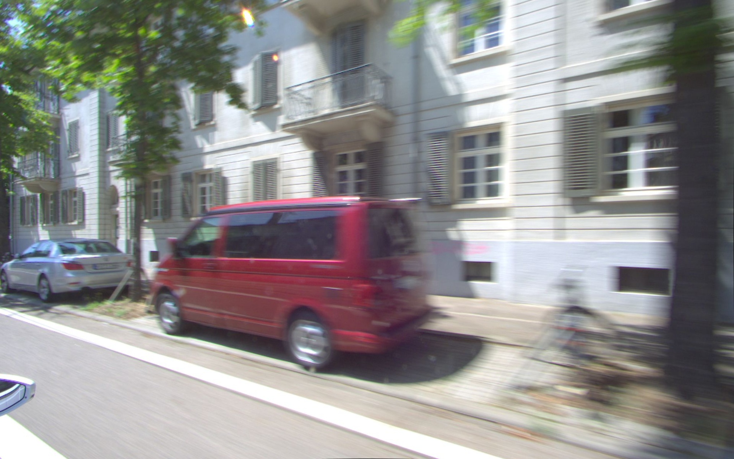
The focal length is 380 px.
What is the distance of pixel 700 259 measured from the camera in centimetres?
314

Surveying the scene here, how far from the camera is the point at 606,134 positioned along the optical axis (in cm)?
724

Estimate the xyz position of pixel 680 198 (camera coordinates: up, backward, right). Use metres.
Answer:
(0.32, -3.28, 2.73)

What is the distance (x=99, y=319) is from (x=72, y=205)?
16137 millimetres

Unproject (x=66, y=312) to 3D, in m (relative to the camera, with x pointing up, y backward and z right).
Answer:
(-1.55, -7.94, -6.36)

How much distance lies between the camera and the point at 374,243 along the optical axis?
4.06m

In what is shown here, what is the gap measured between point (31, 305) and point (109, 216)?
10.9 m

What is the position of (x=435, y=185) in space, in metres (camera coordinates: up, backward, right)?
(1.18, -9.04, 1.64)

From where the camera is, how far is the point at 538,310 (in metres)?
7.37

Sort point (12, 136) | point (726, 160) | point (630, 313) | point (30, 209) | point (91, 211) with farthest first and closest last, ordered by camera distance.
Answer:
point (30, 209), point (91, 211), point (12, 136), point (630, 313), point (726, 160)

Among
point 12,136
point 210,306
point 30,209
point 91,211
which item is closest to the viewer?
point 210,306

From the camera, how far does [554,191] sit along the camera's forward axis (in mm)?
7548

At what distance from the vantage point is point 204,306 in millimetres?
5421

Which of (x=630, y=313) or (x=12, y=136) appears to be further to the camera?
(x=12, y=136)

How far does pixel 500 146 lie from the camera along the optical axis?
357 inches

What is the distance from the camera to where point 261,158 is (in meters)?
12.4

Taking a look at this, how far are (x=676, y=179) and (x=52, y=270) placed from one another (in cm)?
1142

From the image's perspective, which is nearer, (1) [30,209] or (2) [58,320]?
(2) [58,320]

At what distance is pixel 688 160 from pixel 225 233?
5211 millimetres

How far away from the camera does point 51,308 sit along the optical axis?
8393 millimetres

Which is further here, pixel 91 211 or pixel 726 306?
pixel 91 211

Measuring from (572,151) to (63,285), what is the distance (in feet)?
37.1

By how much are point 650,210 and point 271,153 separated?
33.0 feet
